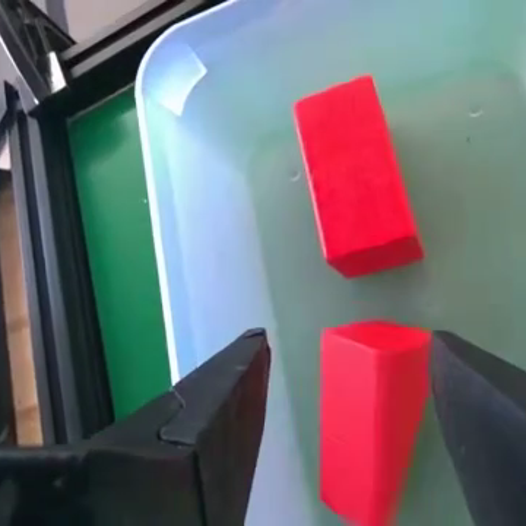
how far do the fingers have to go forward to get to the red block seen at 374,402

~2.0 cm.

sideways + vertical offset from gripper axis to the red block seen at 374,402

1.0 cm to the right; 2.9 cm down.

